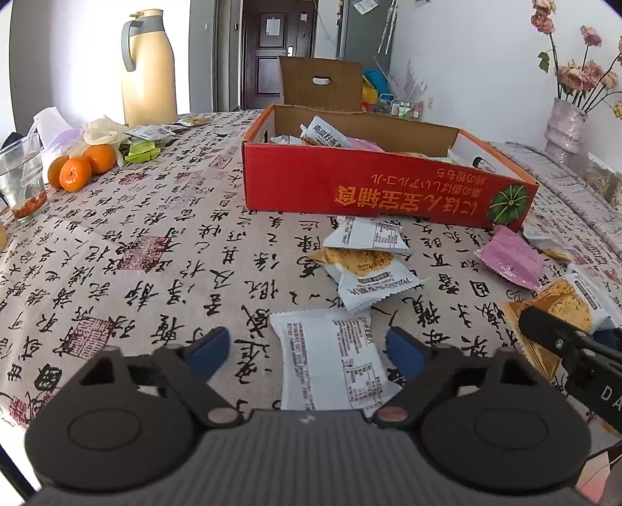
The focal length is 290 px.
Quick one: depth of the white packet seen at <331, 358> (mm)?
Answer: 146 mm
Give a pixel on the thermos, and its distance along the optical axis in mm.
Answer: <148, 66>, 471 mm
What's the straight distance from the surface at <179, 88> over to the surface at <145, 333> (mm)?
Answer: 2865 mm
